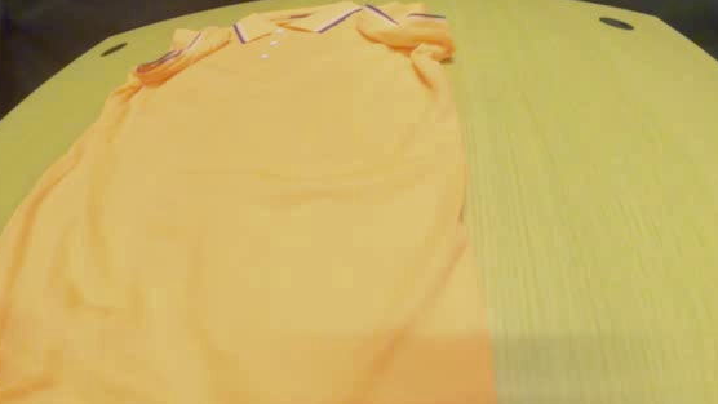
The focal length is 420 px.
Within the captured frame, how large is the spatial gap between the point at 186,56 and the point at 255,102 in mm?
179

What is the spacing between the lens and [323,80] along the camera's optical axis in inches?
13.94

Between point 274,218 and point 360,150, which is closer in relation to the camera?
point 274,218

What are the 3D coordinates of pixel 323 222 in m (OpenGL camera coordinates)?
(-0.019, -0.012, -0.224)

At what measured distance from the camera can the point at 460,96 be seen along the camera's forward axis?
31.7cm

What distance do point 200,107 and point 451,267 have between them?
0.908 feet

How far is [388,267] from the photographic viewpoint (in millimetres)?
197

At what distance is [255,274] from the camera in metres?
0.20

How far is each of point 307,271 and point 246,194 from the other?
0.08m

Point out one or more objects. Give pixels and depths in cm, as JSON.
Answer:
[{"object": "collar", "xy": [311, 22], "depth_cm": 48.2}]

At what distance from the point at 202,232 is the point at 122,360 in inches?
3.69

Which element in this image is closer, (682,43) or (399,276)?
(399,276)

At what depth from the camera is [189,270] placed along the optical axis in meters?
0.21

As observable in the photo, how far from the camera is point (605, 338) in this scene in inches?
6.13

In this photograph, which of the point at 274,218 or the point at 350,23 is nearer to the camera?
the point at 274,218

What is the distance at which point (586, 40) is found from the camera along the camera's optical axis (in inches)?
16.45

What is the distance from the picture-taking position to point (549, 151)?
257 millimetres

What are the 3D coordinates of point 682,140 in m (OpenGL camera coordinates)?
(0.262, 0.073, -0.262)
